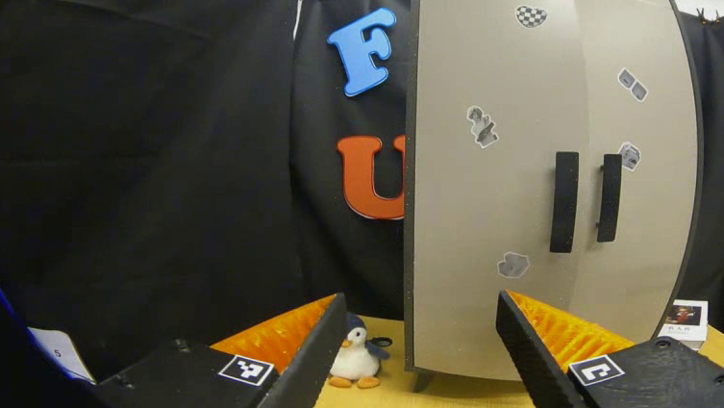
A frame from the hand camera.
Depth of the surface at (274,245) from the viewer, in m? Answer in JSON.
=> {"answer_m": 1.004}
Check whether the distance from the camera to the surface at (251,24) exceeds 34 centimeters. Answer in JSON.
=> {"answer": true}
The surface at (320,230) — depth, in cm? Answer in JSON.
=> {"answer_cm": 111.7}
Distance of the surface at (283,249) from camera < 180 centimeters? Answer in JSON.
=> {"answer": true}
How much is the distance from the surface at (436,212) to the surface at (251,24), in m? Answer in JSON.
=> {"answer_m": 0.863}
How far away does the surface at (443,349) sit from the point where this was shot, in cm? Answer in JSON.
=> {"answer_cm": 47.5}
